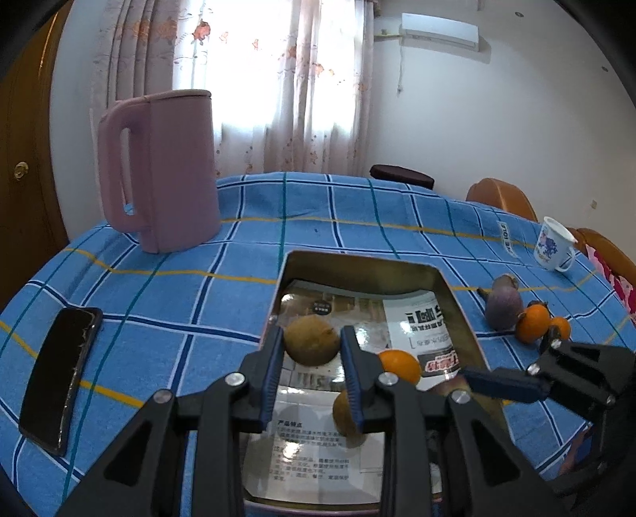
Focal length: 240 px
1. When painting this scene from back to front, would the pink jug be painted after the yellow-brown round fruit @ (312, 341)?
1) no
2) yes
1)
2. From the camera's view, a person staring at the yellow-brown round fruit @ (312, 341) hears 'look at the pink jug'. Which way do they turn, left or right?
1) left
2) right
1)
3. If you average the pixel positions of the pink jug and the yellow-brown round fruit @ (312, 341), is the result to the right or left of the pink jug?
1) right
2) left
1)
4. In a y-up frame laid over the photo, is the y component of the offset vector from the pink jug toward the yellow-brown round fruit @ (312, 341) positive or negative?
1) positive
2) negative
2)
